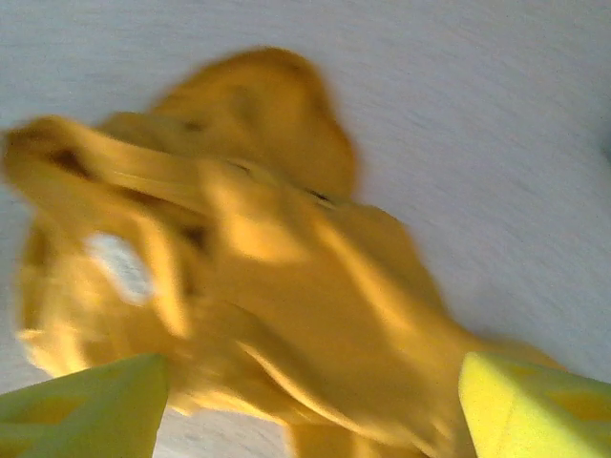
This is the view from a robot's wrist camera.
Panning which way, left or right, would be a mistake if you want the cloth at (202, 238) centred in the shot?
right
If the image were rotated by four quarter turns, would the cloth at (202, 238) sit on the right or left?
left
